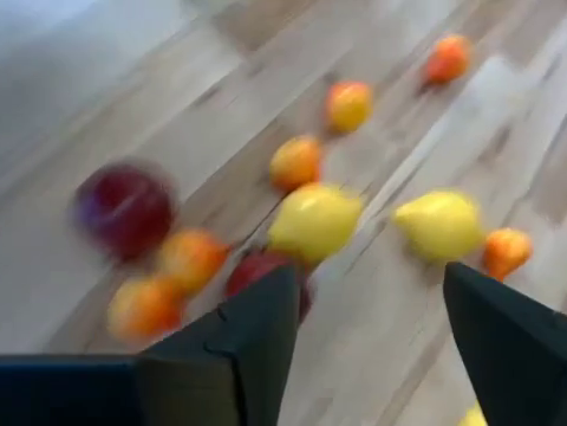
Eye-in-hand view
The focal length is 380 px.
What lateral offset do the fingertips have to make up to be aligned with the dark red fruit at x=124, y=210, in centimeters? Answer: 11.1 centimeters left.
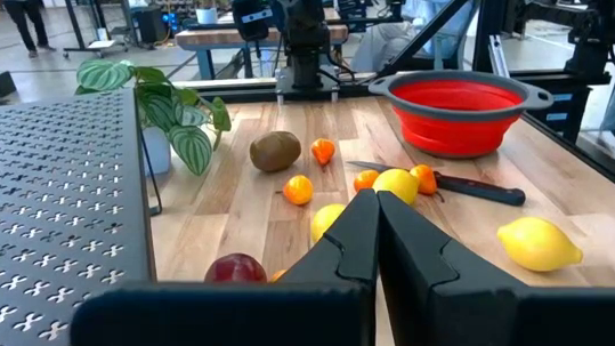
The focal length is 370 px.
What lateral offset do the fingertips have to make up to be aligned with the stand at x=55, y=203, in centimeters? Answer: 13.9 centimeters left.
